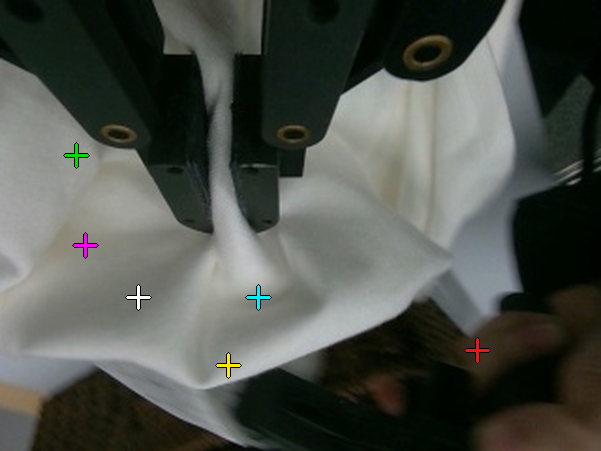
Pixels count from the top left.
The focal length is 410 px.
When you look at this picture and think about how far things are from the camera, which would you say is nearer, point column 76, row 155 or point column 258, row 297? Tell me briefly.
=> Going with point column 258, row 297.
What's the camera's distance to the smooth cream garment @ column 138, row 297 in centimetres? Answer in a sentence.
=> Its depth is about 11.9 cm.
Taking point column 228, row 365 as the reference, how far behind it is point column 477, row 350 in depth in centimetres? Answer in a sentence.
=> Depth difference is 7.3 cm.
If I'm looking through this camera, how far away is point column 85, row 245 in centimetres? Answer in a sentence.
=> The depth is 14.4 cm.
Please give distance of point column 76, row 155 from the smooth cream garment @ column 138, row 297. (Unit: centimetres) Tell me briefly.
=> Approximately 6.7 cm.
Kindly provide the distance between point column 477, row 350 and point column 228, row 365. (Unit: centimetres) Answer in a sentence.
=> I'd say 12.1 cm.
